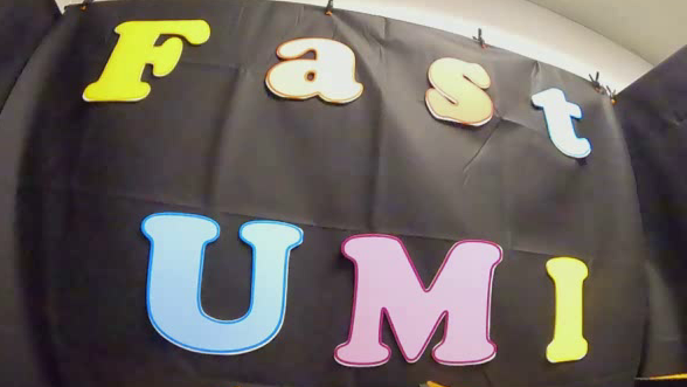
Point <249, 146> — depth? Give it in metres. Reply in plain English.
About 0.812 m.
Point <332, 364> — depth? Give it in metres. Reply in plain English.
About 0.687 m.
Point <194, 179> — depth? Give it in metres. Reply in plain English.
About 0.756 m.
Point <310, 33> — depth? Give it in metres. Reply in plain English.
About 0.993 m.
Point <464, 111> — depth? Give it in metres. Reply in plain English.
About 0.983 m.
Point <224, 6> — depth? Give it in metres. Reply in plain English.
About 0.985 m.
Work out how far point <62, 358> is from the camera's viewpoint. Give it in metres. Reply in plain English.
0.568 m from the camera.
